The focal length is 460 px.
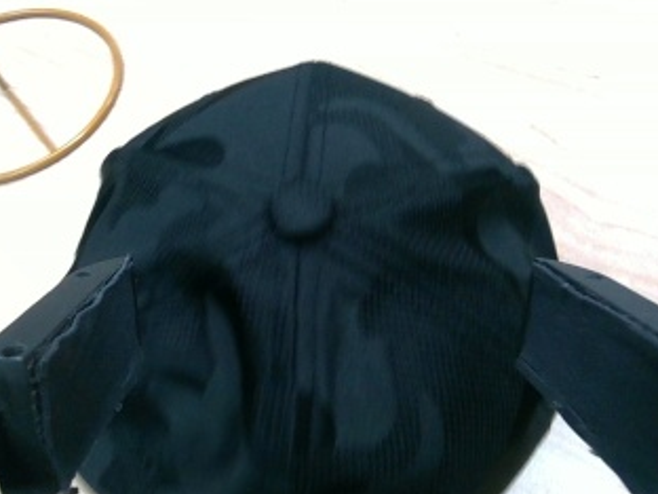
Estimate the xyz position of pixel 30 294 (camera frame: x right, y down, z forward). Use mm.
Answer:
(-163, 26, 236)

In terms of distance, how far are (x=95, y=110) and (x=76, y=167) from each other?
45 millimetres

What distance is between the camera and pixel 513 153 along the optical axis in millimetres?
283

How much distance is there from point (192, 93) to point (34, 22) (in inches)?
6.09

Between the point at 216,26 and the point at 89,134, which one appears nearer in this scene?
the point at 89,134

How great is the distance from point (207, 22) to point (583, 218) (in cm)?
28.3

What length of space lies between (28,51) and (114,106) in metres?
0.094

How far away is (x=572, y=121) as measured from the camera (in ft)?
0.966

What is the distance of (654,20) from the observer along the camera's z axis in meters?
0.337

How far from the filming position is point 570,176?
0.276 metres

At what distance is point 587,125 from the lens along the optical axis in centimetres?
29.4

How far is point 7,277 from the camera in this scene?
0.240 meters

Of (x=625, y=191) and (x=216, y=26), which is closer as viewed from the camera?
(x=625, y=191)

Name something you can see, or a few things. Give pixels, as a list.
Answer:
- top button (302, 218)

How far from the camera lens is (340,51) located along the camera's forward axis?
12.60 inches

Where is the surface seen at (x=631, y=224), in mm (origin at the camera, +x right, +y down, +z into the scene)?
(163, -12, 262)

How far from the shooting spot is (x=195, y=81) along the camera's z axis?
1.001ft
